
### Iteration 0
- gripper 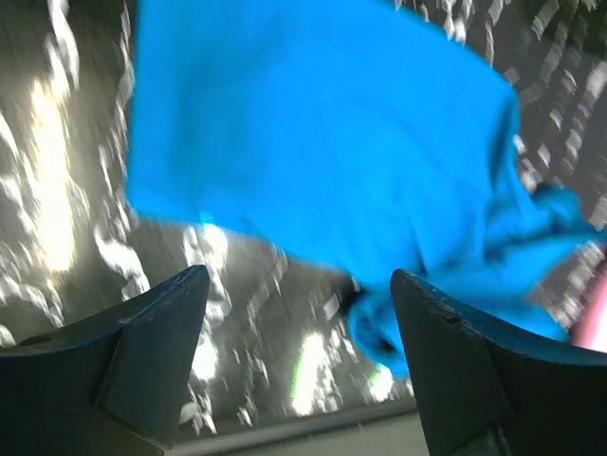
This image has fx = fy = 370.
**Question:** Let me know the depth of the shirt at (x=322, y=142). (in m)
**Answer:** 0.259 metres

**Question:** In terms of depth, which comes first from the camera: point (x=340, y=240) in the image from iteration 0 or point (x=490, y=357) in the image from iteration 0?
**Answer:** Point (x=490, y=357) in the image from iteration 0

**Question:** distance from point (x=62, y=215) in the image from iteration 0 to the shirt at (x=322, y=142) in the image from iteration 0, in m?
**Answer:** 0.172 metres


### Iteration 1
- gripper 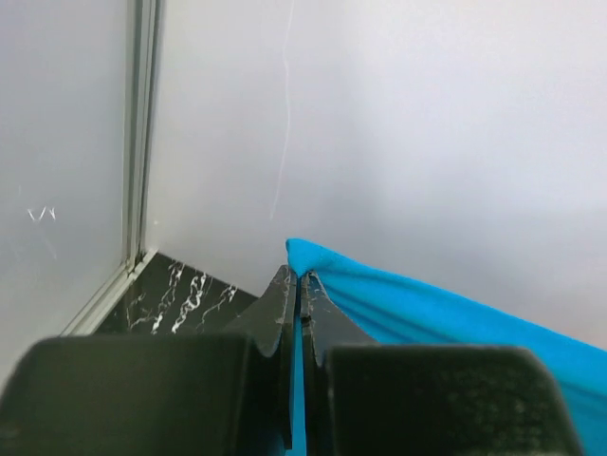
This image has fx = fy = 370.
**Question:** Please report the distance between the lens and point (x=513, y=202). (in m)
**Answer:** 0.496 metres

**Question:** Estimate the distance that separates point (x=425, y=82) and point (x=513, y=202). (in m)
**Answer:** 0.208 metres


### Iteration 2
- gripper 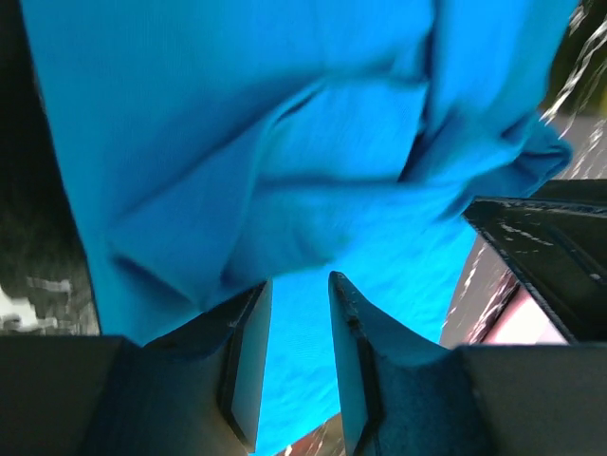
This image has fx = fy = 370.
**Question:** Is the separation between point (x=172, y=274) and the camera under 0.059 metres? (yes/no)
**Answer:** No

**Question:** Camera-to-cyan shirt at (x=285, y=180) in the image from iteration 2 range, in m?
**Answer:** 0.122 metres

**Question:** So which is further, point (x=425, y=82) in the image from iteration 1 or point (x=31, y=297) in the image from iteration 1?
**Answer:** Point (x=31, y=297) in the image from iteration 1

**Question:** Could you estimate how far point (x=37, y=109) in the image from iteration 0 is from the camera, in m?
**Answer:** 0.196 metres

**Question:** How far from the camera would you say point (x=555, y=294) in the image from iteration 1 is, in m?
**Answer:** 0.582 metres

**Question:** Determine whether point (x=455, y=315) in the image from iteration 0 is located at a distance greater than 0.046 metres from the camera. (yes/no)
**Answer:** Yes

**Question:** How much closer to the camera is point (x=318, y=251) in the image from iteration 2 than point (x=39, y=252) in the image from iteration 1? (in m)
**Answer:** 0.333 metres

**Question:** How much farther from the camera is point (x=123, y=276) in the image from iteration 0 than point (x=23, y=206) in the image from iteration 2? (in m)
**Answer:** 0.158 metres

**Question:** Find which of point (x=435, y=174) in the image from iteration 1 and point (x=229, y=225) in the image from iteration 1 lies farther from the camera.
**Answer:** Point (x=229, y=225) in the image from iteration 1

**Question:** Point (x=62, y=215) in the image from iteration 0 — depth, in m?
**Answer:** 0.221 metres

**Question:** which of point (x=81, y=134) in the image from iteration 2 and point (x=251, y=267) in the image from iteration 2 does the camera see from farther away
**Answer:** Point (x=251, y=267) in the image from iteration 2

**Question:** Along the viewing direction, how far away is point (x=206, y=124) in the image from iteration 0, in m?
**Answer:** 0.227 metres

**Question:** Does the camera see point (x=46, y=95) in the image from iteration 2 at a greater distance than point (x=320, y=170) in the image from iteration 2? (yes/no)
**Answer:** No

